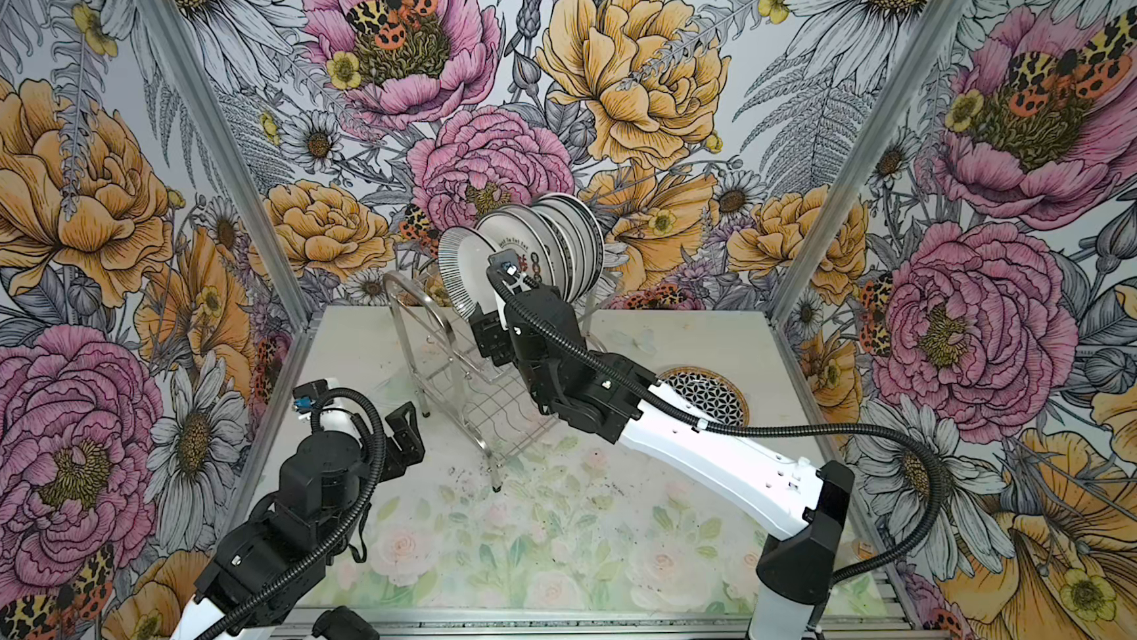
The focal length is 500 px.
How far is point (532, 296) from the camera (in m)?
0.51
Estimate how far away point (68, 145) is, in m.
0.62
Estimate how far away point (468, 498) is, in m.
0.93
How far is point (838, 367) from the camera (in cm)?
105.4
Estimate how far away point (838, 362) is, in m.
1.05
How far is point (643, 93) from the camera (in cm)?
88.7
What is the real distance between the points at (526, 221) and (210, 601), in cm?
57.2
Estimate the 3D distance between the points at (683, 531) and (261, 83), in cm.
108.0
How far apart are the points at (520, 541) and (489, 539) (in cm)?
5.5
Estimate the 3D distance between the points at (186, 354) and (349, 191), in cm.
43.5
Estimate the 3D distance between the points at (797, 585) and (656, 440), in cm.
19.3
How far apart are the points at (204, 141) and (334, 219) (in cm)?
25.9
